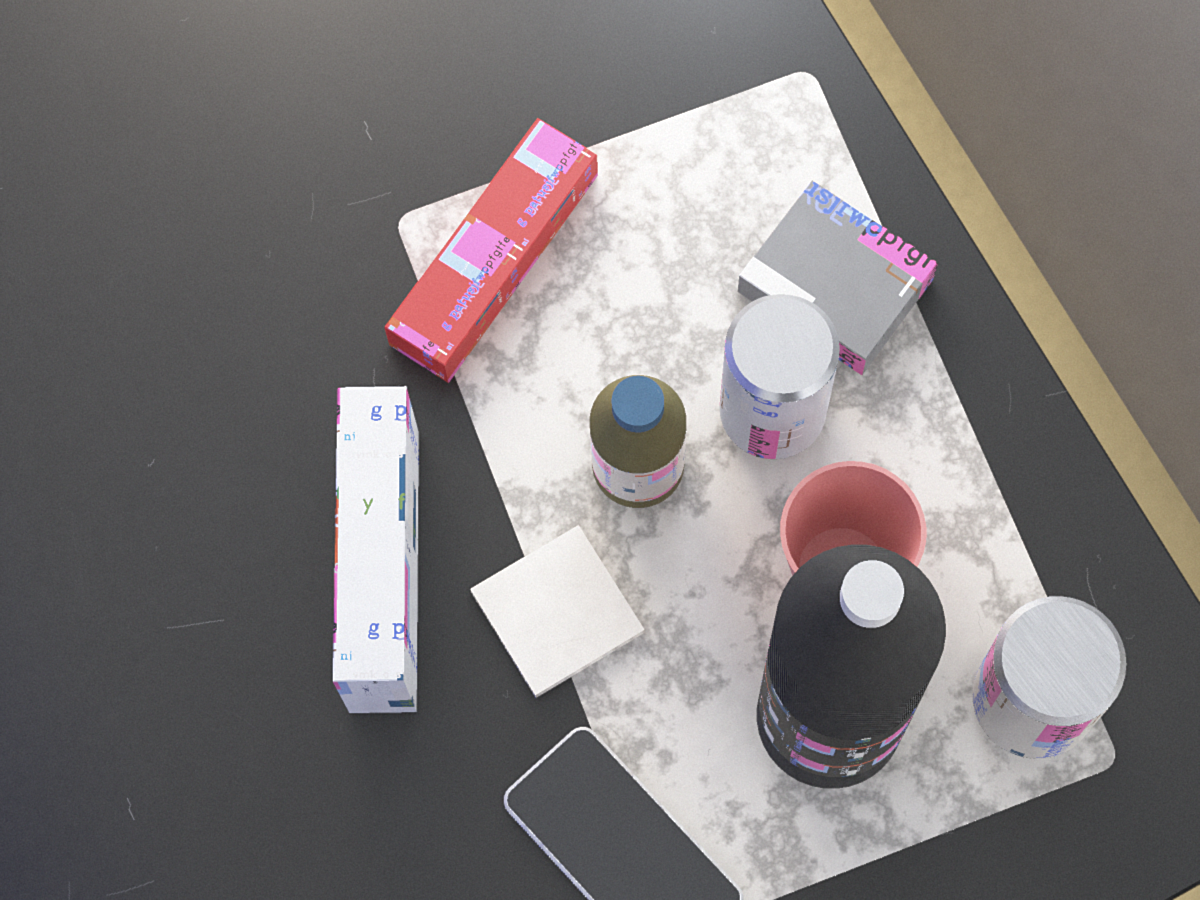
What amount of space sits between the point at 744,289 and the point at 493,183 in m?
0.170

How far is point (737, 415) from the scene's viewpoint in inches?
62.49

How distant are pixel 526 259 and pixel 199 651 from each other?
0.313m

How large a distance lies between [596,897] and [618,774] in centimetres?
7.3

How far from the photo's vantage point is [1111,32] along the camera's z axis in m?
2.154

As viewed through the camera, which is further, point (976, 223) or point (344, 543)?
point (976, 223)

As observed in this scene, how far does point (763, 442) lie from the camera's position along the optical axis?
1607 mm

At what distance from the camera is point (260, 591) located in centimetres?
162.4

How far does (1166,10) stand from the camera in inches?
80.01

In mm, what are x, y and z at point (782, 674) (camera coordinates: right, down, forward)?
(95, 117, 1390)

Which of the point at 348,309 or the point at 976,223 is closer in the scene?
the point at 348,309

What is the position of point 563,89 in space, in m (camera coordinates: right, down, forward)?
(-0.023, -0.232, 1.717)

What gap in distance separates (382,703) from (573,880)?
15.3cm

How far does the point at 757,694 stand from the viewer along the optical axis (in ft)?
5.248

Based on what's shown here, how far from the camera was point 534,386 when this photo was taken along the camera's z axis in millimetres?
1658

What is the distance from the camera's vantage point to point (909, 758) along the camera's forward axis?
1587mm

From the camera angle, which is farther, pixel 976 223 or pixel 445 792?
pixel 976 223
